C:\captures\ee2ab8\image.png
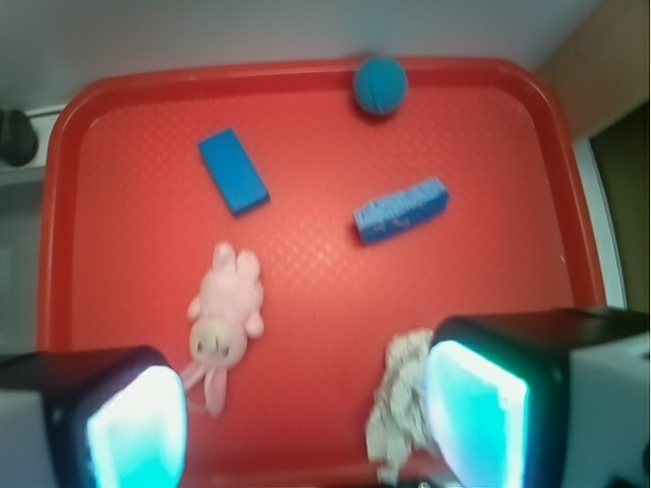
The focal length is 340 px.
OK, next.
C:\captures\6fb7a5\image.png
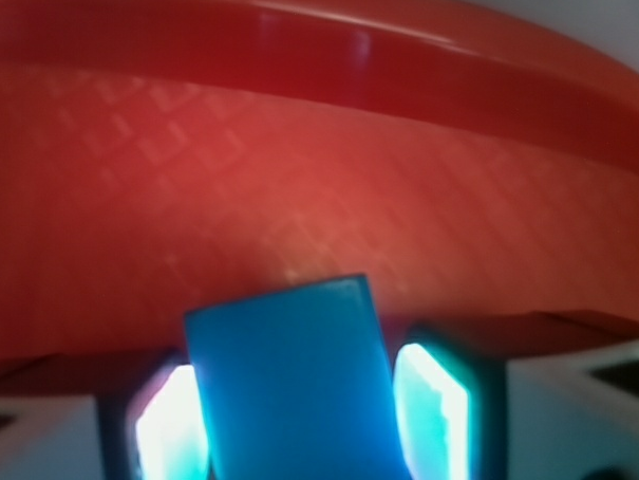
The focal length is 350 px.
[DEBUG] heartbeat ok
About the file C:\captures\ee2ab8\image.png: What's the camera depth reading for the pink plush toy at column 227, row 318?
~20.9cm
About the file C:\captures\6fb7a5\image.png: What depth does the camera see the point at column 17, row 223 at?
~6.1cm
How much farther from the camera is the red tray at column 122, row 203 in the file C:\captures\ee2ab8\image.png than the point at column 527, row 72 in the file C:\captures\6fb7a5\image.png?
17.5cm
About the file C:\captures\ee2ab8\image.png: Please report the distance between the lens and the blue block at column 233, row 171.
~24.1cm
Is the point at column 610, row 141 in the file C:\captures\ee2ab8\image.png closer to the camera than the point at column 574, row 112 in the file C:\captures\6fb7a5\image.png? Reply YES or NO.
NO
